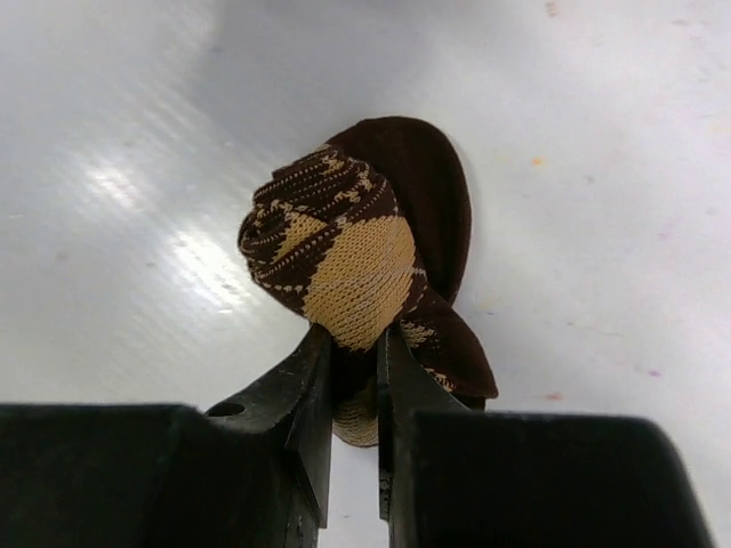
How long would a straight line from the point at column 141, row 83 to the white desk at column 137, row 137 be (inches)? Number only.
0.8
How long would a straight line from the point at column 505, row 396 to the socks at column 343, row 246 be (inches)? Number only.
4.0
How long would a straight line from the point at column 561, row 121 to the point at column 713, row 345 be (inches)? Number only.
4.2
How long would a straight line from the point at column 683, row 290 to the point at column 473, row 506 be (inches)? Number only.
7.1
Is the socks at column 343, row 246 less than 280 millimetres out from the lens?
Yes
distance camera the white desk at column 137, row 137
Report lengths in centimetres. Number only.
16.6
